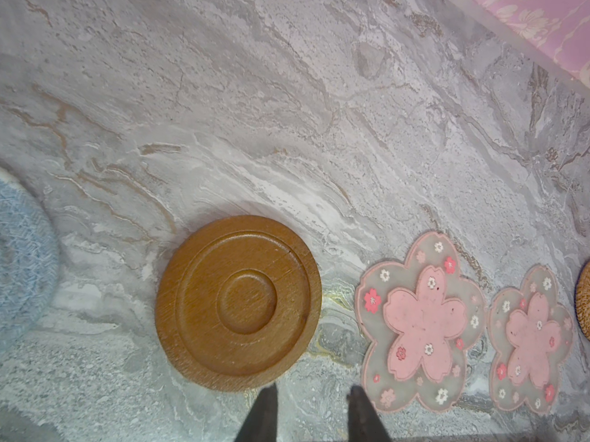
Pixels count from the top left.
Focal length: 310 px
What is the depth value of the surface at x=362, y=293?
roughly 24.7 centimeters
What is the depth value of the surface at x=428, y=431?
roughly 27.1 centimeters
What is the depth value of the surface at x=535, y=48?
roughly 34.5 centimeters
What is the depth value of the surface at x=531, y=320?
roughly 32.4 centimeters
What is the depth value of the surface at x=79, y=115?
roughly 18.6 centimeters
What is the depth value of the surface at x=258, y=294?
roughly 21.4 centimeters
how far is it the surface at x=362, y=293 to the surface at x=535, y=48
roughly 34.7 centimeters
